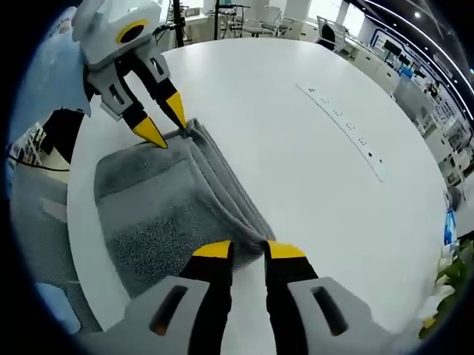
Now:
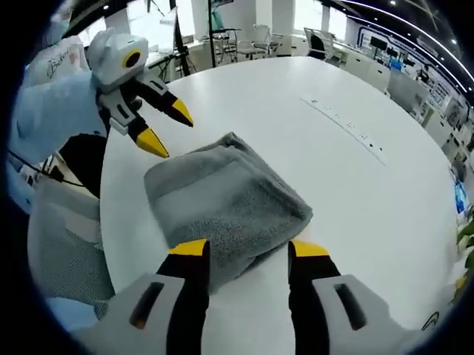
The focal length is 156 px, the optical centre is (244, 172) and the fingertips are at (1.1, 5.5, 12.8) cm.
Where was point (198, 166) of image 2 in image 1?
[143, 164]
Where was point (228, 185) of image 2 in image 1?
[168, 193]
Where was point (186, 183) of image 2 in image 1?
[129, 184]
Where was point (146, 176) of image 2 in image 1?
[96, 169]
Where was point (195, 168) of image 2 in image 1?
[140, 166]
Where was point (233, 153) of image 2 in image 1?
[186, 150]
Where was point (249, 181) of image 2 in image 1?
[191, 191]
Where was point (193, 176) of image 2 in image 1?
[137, 176]
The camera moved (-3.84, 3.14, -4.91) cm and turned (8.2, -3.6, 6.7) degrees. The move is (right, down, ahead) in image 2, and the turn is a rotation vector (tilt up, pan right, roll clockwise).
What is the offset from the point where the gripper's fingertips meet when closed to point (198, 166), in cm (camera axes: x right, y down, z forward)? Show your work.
Same point in image 1: (143, 164)
Lens distortion: too large to triangulate
Depth ≈ 20.0 cm
Right of the camera = (x - centre x) * depth / focal length = (198 - 244) * 20.0 / 156 = -5.9 cm
Down from the camera = (y - centre y) * depth / focal length = (166 - 172) * 20.0 / 156 = -0.8 cm
From the fingertips = (right, down, depth) - fingertips = (-5.9, -0.8, 20.0) - (1.1, 5.5, 12.8) = (-7.0, -6.3, 7.2) cm
Between the fingers? no
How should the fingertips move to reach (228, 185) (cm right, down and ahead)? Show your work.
Same point in image 1: (168, 193)
Lens distortion: too large to triangulate
Depth ≈ 18.1 cm
Right of the camera = (x - centre x) * depth / focal length = (228 - 244) * 18.1 / 156 = -1.9 cm
Down from the camera = (y - centre y) * depth / focal length = (185 - 172) * 18.1 / 156 = 1.5 cm
From the fingertips = (right, down, depth) - fingertips = (-1.9, 1.5, 18.1) - (1.1, 5.5, 12.8) = (-3.0, -4.0, 5.3) cm
Between the fingers? no
